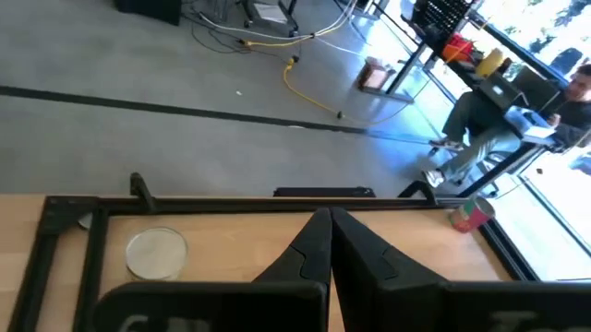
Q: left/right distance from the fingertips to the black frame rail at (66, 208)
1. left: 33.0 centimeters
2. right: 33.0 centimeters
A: 1
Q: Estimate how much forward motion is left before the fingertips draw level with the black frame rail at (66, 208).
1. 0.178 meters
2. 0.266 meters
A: 2
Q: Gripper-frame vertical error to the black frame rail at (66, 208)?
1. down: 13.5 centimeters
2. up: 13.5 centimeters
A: 1
